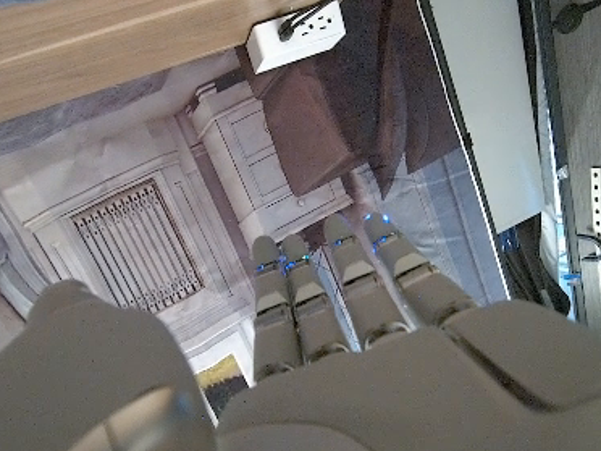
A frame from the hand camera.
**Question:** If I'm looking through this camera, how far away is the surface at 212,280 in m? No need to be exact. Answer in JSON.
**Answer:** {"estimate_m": 0.61}

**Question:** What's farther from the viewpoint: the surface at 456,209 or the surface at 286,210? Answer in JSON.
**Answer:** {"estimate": "surface at 456,209"}

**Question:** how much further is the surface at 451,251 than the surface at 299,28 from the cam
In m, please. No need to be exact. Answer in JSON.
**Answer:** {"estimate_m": 0.19}

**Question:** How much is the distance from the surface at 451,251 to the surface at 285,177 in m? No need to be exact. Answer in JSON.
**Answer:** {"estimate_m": 0.38}

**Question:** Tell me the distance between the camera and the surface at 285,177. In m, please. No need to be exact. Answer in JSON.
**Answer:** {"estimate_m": 0.64}

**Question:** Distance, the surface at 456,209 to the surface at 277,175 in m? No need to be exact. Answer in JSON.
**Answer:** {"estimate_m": 0.38}

